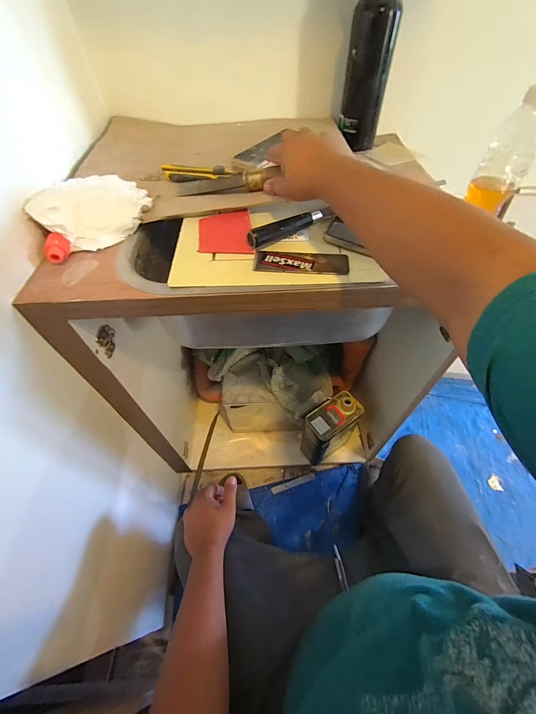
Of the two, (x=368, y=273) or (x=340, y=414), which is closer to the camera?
(x=368, y=273)

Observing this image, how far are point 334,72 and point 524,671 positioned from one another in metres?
0.91

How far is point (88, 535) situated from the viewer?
20.28 inches

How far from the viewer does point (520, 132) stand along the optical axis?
13.16 inches

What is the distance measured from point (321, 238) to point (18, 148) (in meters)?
0.55

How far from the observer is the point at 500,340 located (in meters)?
0.20

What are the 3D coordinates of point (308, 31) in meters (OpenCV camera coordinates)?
(0.080, -0.647, 0.578)

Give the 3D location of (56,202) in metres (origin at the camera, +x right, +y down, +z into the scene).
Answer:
(-0.311, -0.226, 0.428)

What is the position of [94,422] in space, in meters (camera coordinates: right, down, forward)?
(-0.323, 0.123, 0.542)

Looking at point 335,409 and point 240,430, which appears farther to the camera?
point 240,430

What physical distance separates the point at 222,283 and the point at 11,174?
0.45m

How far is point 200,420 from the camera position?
1.11 meters

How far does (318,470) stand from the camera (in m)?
1.08

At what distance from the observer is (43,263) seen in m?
0.44

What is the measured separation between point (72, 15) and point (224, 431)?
1070 millimetres

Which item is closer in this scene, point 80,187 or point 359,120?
point 80,187

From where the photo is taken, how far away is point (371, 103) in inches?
23.85

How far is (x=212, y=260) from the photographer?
1.384 ft

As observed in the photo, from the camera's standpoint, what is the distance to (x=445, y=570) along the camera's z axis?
44.7 cm

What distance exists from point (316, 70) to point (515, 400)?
2.550 feet

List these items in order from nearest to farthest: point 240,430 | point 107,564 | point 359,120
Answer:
point 107,564 < point 359,120 < point 240,430

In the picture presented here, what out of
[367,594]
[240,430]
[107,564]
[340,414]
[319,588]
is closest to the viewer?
[367,594]

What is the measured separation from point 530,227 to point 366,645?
1195mm
